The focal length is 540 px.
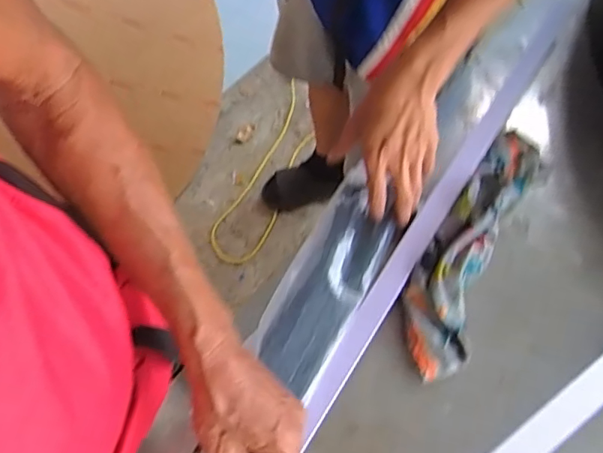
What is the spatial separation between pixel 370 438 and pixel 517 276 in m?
0.238

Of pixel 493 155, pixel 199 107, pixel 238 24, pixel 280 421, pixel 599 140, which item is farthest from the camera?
pixel 238 24

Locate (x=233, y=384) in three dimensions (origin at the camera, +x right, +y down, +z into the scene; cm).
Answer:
(-4.8, 11.3, 38.4)

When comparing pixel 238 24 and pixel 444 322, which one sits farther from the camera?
pixel 238 24

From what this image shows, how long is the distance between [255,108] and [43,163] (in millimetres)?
1351

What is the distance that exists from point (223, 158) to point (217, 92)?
21.8cm

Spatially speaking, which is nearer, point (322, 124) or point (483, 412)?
point (483, 412)

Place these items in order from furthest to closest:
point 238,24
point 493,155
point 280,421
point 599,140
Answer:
point 238,24, point 599,140, point 493,155, point 280,421

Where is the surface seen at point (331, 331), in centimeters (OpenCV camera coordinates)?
(3.1, 10.7, 55.2)

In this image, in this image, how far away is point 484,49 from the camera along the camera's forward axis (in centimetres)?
83.9

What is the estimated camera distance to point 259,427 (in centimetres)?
38.0

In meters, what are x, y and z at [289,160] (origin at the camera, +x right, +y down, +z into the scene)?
(-0.037, -0.195, 1.598)

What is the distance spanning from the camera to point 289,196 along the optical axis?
1.511 m

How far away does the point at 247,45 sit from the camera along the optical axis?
173.3 cm

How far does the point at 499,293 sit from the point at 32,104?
0.478 meters

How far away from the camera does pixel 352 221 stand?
601 millimetres

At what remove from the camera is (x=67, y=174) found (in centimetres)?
36.8

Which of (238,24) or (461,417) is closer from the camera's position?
(461,417)

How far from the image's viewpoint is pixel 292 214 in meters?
1.505

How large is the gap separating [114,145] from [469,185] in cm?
39.4

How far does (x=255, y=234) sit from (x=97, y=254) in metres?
1.151

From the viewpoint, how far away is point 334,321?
0.555m

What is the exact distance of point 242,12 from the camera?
166.4 cm
